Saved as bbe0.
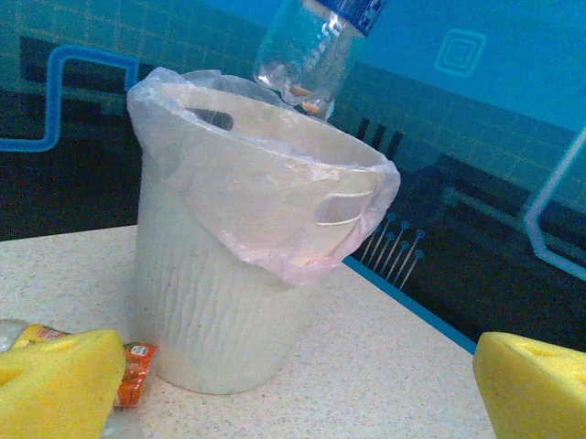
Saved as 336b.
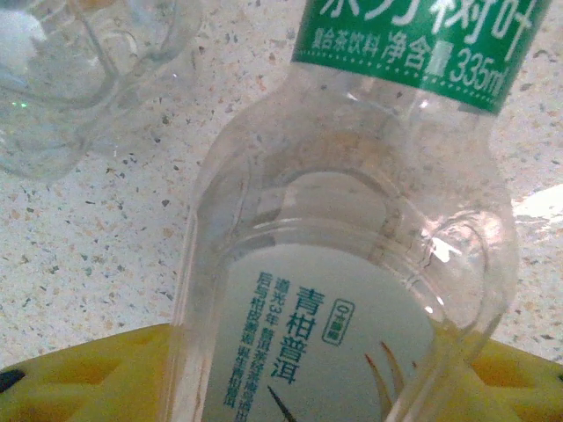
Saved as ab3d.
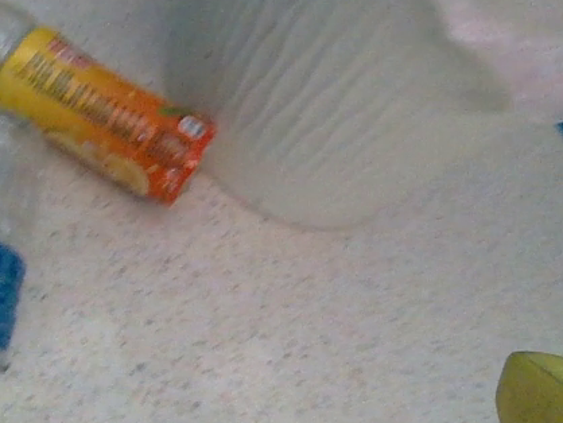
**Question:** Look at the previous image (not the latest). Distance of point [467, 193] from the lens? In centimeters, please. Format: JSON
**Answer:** {"answer_cm": 10.5}

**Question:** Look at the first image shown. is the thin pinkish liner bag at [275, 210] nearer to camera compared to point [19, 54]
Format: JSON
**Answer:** {"answer": true}

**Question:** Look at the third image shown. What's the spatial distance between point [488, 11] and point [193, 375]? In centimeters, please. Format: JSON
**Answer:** {"answer_cm": 24.0}

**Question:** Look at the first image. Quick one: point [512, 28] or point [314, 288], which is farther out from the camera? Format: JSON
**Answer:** {"answer": "point [512, 28]"}

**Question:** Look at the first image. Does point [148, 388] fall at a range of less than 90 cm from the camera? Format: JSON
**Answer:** {"answer": true}

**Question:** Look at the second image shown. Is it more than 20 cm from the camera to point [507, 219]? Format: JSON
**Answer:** {"answer": false}

